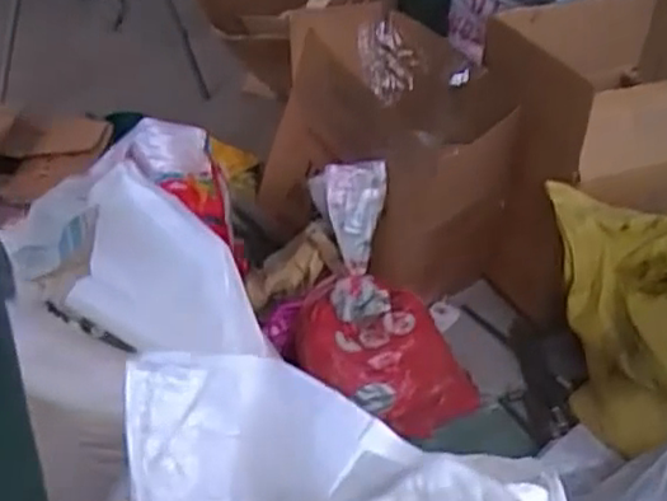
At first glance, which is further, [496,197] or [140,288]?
[496,197]

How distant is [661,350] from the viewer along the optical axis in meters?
1.217

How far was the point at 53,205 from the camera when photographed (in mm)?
1021

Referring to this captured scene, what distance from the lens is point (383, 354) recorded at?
49.62 inches

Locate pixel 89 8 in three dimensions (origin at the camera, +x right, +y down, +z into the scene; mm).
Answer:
(-734, -728, 2488)

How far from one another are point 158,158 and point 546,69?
636 mm

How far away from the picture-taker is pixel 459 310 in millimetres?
1576

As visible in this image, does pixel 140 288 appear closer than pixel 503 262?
Yes

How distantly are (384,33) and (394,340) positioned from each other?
611 millimetres

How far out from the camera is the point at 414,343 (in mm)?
1295

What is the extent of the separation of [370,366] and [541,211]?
16.09 inches

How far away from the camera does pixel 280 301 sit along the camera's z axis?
1.334m

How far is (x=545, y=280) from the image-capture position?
1475mm

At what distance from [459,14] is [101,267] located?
1299 millimetres

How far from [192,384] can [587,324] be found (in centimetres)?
90.3

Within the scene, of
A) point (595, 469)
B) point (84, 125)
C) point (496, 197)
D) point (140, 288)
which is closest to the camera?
point (140, 288)

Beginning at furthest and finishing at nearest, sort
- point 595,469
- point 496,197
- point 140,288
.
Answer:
point 496,197
point 595,469
point 140,288

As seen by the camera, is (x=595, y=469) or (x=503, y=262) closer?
(x=595, y=469)

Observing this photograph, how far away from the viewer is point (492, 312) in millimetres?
1631

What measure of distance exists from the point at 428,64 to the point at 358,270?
0.478 metres

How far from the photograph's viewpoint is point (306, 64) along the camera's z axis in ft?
4.836

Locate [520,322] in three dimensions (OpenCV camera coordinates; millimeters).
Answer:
(369, 142, 1607)

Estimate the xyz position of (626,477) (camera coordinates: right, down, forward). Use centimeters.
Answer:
(40.7, 31.4, 112.2)
